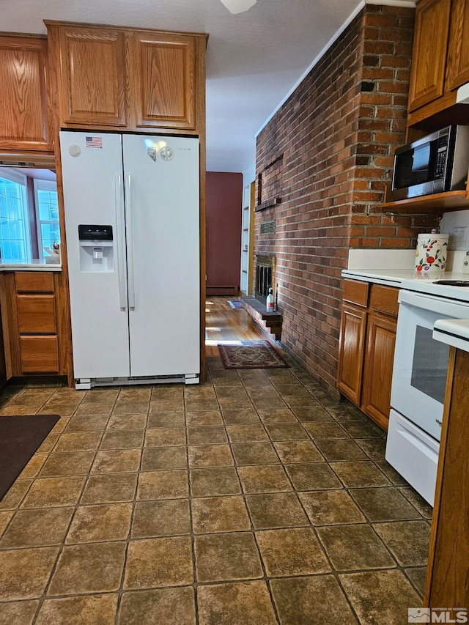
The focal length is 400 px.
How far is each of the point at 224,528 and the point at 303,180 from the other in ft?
9.45

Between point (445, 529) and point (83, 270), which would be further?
point (83, 270)

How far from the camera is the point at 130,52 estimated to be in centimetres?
261

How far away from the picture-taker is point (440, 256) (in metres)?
2.28

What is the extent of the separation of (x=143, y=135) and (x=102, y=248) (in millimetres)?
798

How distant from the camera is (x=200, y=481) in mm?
1803

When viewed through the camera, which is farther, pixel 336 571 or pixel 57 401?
pixel 57 401

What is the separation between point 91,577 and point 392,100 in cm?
282

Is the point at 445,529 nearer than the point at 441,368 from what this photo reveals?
Yes

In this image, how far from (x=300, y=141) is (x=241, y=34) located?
1.08m

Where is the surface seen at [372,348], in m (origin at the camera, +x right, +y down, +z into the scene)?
(0.77, 0.20, 2.22)

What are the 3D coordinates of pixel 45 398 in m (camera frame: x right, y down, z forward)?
(-1.29, 0.59, 2.73)

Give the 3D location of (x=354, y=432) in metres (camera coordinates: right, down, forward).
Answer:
(0.69, 0.70, 2.30)

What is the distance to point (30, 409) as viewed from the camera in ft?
8.38

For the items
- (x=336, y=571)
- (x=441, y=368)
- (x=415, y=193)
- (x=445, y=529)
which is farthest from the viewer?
(x=415, y=193)

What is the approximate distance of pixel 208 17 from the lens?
8.09 feet

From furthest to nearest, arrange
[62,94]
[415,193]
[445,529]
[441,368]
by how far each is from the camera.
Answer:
[62,94]
[415,193]
[441,368]
[445,529]

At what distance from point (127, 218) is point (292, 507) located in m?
2.03

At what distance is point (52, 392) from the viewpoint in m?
2.86

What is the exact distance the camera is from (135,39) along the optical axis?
2607 mm

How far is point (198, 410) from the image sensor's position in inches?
101

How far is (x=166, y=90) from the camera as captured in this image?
2.68m

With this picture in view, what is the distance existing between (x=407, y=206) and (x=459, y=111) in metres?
0.54
